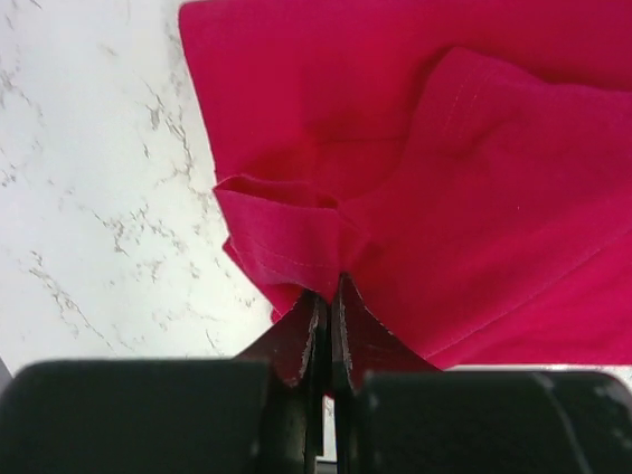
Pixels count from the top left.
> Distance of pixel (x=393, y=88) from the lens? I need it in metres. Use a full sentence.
From where the picture was taken, pixel (x=393, y=88) is about 0.200 m away.
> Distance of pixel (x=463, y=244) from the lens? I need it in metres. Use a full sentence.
From where the picture was taken, pixel (x=463, y=244) is about 0.202 m away.
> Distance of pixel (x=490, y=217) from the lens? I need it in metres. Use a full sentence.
From where the picture was taken, pixel (x=490, y=217) is about 0.198 m away.
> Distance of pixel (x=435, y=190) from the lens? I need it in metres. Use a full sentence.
From where the picture was taken, pixel (x=435, y=190) is about 0.204 m away.
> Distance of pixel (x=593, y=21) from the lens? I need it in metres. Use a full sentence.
From where the picture was taken, pixel (x=593, y=21) is about 0.170 m away.
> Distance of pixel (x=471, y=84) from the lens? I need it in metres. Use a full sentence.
From where the picture was taken, pixel (x=471, y=84) is about 0.185 m away.
